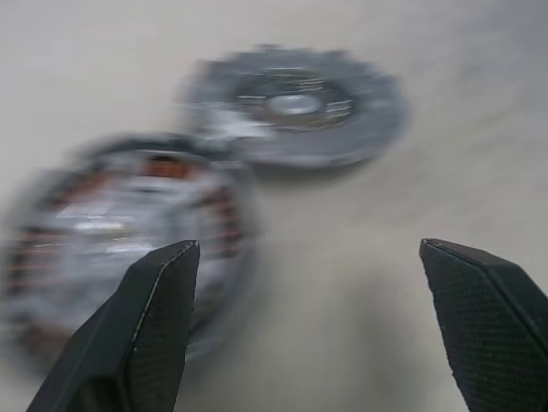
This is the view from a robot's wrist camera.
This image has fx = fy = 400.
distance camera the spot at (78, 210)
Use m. It's about 0.122 metres away.
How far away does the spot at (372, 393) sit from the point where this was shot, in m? The spot at (372, 393) sits about 0.098 metres away.
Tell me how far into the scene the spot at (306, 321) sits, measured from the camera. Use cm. That's 11.3 centimetres.
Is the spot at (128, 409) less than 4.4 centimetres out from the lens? Nope.
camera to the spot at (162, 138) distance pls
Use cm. Its depth is about 13.5 centimetres.
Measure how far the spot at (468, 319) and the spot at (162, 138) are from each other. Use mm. It's about 106 millimetres.
